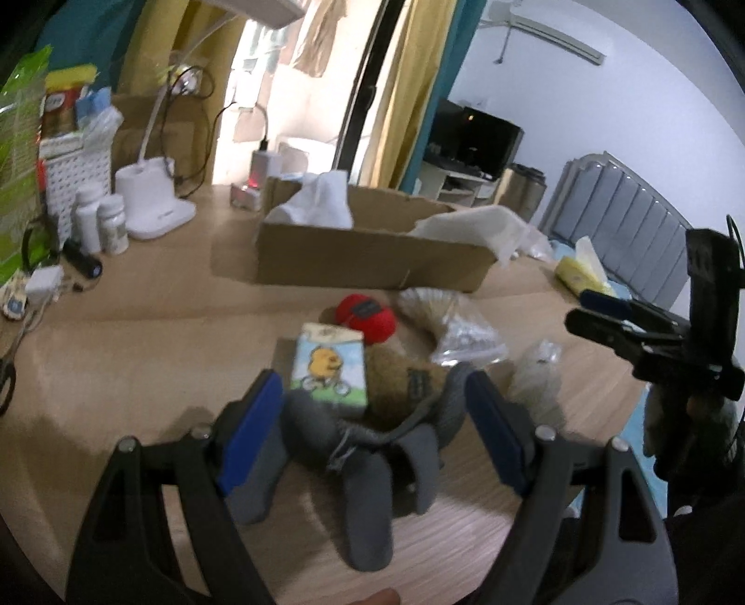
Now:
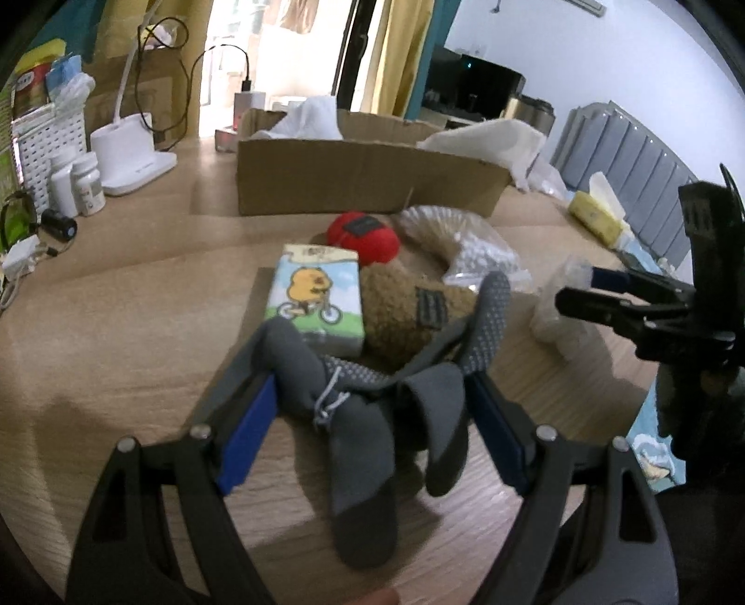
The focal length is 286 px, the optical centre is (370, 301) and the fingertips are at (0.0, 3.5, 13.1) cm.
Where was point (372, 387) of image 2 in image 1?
[374, 441]
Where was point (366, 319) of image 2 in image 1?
[369, 392]
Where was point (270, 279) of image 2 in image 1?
[292, 354]
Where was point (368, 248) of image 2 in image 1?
[370, 329]
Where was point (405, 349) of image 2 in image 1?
[398, 416]
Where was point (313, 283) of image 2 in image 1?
[328, 361]
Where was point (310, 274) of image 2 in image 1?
[325, 353]
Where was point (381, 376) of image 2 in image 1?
[380, 433]
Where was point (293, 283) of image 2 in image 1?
[312, 360]
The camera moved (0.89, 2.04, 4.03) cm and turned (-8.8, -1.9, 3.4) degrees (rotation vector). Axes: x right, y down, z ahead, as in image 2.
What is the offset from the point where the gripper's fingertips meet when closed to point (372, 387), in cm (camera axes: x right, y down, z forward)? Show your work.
Match in image 1: (374, 441)
Lens distortion: small
Corrected for the turn = (374, 441) rotated by (8.8, 1.9, -3.4) degrees = (390, 389)
Parallax in x = 390 - 372 = 18 px
Pixels from centre = 390 - 370 = 20 px
Depth = (focal length * move right - pixels from centre * move ahead) / parallax = (286 * 0.89 - 20 * 4.03) / 18 = (254.54 - 80.6) / 18 = 173.94 / 18 = 9.7 cm
Right of the camera = (x - centre x) * depth / focal length = (372 - 370) * 9.7 / 286 = 0.1 cm
Down from the camera = (y - centre y) * depth / focal length = (387 - 301) * 9.7 / 286 = 2.9 cm
From the fingertips = (right, down, depth) - fingertips = (0.1, 2.9, 9.7) - (0.0, 3.5, 13.1) = (0.1, -0.6, -3.4) cm
Between the fingers? maybe
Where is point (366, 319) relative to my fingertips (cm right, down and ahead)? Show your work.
Match in image 1: (369, 392)
Lens distortion: too large to triangulate
Depth by eye: about 13.8 cm
Right of the camera = (x - centre x) * depth / focal length = (366 - 370) * 13.8 / 286 = -0.2 cm
Down from the camera = (y - centre y) * depth / focal length = (319 - 301) * 13.8 / 286 = 0.9 cm
From the fingertips = (right, down, depth) - fingertips = (-0.2, 0.9, 13.8) - (0.0, 3.5, 13.1) = (-0.2, -2.6, 0.7) cm
Between the fingers? no
